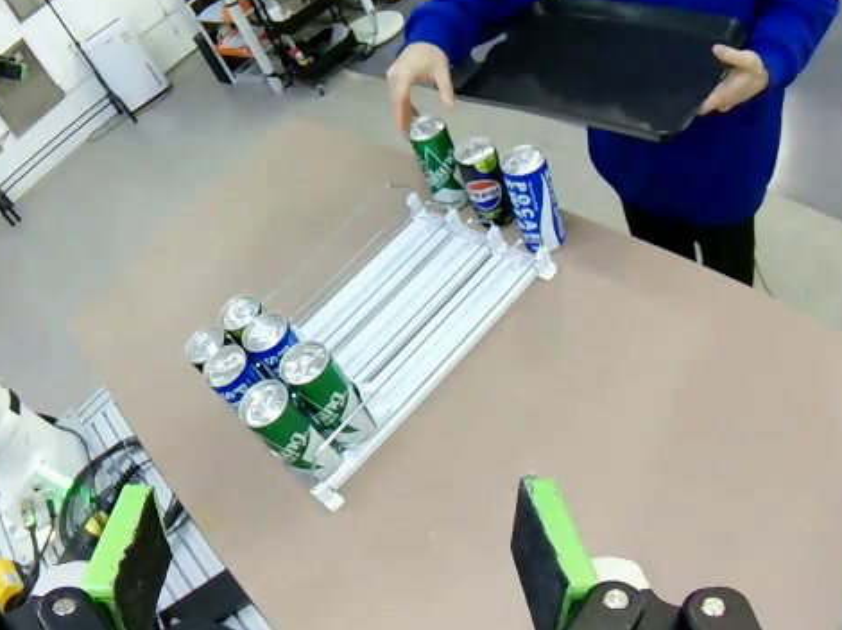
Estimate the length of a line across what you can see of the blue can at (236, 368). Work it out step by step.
Real size ≈ 4.8 cm
Opposite edges: (215, 390), (248, 357)
Size in the image = √((248 − 215)² + (390 − 357)²) = 47 px
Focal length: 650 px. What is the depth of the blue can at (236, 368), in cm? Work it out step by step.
Depth = focal length × real size ÷ size in the image = 650 × 4.8 ÷ 47 = 66.4 cm
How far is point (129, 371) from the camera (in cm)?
94.8
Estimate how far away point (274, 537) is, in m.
0.665
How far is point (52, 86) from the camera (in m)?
3.909
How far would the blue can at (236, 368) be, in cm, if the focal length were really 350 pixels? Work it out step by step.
Depth = focal length × real size ÷ size in the image = 350 × 4.8 ÷ 47 = 35.7 cm
